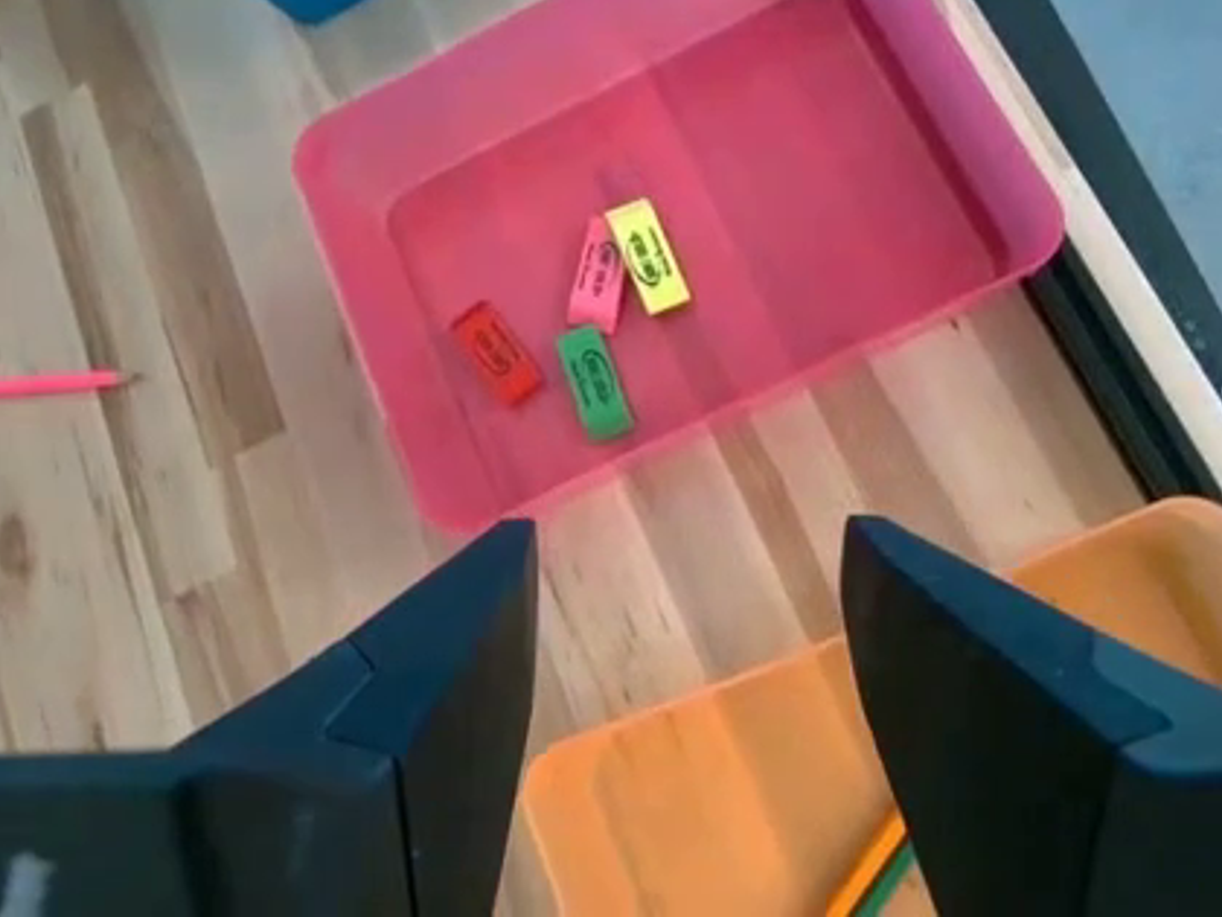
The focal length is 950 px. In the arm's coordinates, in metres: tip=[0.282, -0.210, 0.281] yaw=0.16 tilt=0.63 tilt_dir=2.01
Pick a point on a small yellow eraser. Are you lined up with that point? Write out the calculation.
Small yellow eraser: at (641, 237)
Where the gripper would land if lowered straight down: (773, 610)
Offset right in the picture ≈ -0.051 m
Offset up in the picture ≈ 0.157 m
Picture right, in the arm's axes = (cos(yaw), sin(yaw)) = (cos(0.16), sin(0.16)) = (0.987, 0.159)
Picture up, in the arm's axes = (-sin(yaw), cos(yaw)) = (-0.159, 0.987)
Move = offset right × picture right + offset up × picture up = -0.051 × (0.987, 0.159) + 0.157 × (-0.159, 0.987) = (-0.075, 0.147) m
New position = tip + move = (0.282, -0.210) + (-0.075, 0.147) = (0.207, -0.063) m
Distance to move = √((-0.075)² + 0.147²) = 0.165 m
Lined up (within 0.02 m)? 0.165 ≥ 0.02, so no
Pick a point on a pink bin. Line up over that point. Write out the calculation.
Pink bin: at (740, 82)
Where the gripper would land if lowered straight down: (773, 610)
Offset right in the picture ≈ -0.007 m
Offset up in the picture ≈ 0.233 m
Picture right, in the arm's axes = (cos(yaw), sin(yaw)) = (cos(0.16), sin(0.16)) = (0.987, 0.159)
Picture up, in the arm's axes = (-sin(yaw), cos(yaw)) = (-0.159, 0.987)
Move = offset right × picture right + offset up × picture up = -0.007 × (0.987, 0.159) + 0.233 × (-0.159, 0.987) = (-0.044, 0.229) m
New position = tip + move = (0.282, -0.210) + (-0.044, 0.229) = (0.238, 0.019) m
Distance to move = √((-0.044)² + 0.229²) = 0.233 m
Lined up before moving (within 0.02 m)? 0.233 ≥ 0.02, so no
